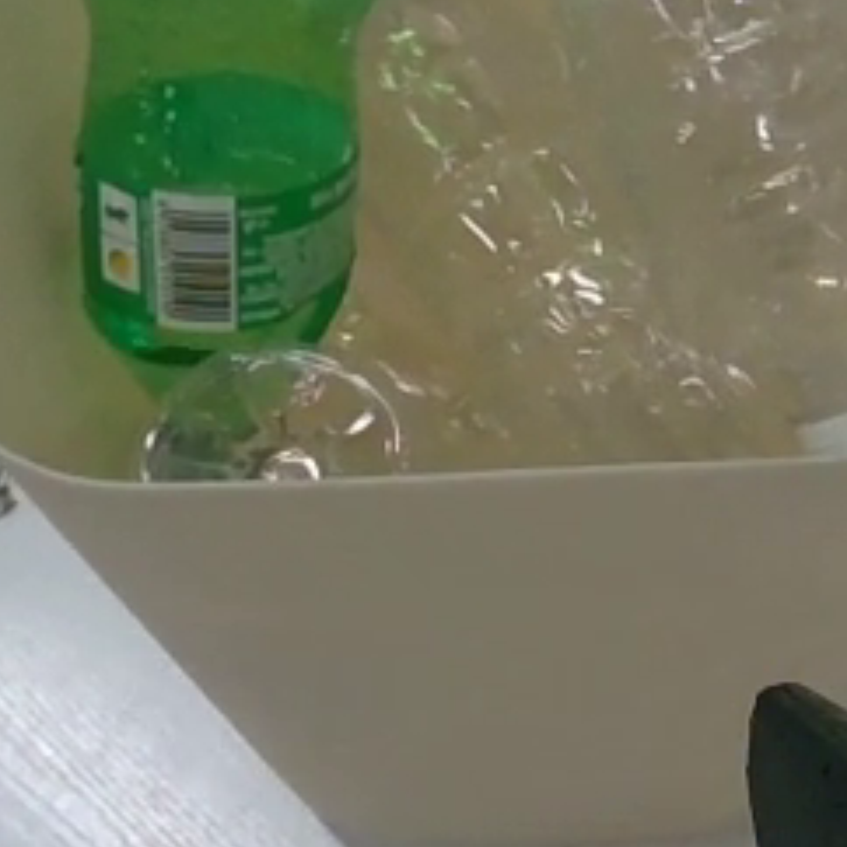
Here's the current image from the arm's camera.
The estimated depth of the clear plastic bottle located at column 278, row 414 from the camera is 283 mm.
